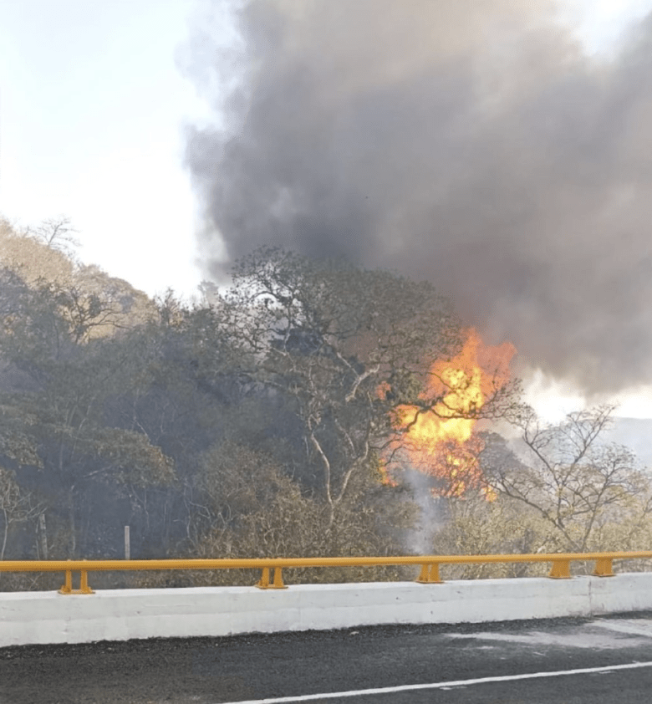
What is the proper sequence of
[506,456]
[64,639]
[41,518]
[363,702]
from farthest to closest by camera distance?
[506,456], [41,518], [64,639], [363,702]

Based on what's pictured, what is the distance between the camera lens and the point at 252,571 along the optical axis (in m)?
27.7

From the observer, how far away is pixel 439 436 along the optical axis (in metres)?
41.2

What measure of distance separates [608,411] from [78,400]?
83.3ft

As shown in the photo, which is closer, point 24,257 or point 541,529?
point 541,529

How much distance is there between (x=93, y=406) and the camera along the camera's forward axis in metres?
39.8

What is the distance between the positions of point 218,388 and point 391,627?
3180cm

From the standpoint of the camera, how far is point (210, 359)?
41.0 metres

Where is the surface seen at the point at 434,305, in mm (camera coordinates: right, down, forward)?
(5276, -2261, 42562)

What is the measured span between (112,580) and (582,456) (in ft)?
71.7

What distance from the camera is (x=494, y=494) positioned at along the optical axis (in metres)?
41.8

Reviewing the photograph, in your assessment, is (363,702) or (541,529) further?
(541,529)

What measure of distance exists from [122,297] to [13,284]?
15.6 meters

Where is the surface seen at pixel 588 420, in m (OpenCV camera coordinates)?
(12.86, 3.37, 42.72)

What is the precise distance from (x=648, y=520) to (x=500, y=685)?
108 feet

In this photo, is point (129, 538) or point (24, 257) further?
point (24, 257)

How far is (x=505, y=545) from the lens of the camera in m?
38.4

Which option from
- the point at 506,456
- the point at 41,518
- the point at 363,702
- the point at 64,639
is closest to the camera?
the point at 363,702

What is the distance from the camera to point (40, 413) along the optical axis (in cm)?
3772

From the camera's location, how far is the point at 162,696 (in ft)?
22.9

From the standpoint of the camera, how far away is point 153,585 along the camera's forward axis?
3036 cm

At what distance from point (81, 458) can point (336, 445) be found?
11.3m

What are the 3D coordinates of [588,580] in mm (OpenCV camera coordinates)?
(3652, 3176, 12133)
